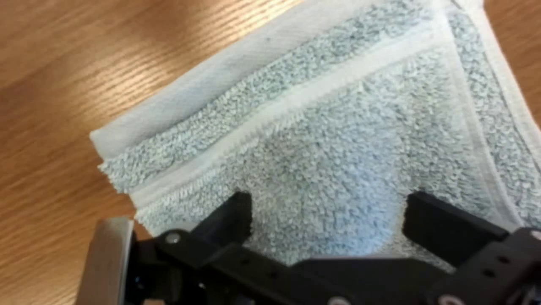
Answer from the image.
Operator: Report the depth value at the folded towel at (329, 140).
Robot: Somewhere near 14.6 cm.
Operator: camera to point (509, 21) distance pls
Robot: Estimated at 14.7 cm.
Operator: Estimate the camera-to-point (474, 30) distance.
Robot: 14.4 cm, roughly.
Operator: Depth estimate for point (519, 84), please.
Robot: About 15.0 cm from the camera.
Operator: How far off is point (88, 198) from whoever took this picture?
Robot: Roughly 16.0 cm.
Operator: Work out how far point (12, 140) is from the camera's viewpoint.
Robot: That's 15.9 cm.
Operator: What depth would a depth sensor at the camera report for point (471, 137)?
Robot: Close to 14.4 cm.
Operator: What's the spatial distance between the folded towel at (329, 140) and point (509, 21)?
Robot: 10.2 cm
